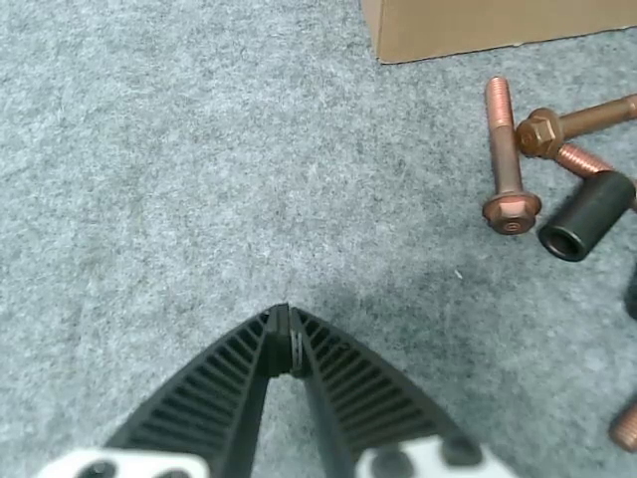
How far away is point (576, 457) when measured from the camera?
14.8cm

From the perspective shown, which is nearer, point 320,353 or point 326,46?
point 320,353

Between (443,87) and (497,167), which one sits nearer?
(497,167)

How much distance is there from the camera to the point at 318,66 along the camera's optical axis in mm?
220

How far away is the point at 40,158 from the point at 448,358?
196 millimetres

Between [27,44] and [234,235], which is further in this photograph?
[27,44]

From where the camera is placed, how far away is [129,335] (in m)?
0.172

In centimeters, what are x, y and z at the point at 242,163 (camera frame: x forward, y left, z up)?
(20.0, 3.3, 3.3)

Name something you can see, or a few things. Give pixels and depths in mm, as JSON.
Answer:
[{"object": "sleeve", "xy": [587, 214], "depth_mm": 164}, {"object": "bolt", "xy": [506, 159], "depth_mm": 181}]

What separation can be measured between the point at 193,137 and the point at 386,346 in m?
0.126

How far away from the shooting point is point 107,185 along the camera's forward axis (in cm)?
19.9

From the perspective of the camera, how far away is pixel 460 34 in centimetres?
19.8

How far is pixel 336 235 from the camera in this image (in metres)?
0.184

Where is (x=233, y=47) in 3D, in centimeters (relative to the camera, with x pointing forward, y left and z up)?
(22.8, 4.2, 9.7)

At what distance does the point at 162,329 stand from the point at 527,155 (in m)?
0.166

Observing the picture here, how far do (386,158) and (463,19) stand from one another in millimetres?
65

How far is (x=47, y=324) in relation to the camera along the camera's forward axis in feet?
0.577

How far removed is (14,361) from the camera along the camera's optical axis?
17.1 centimetres
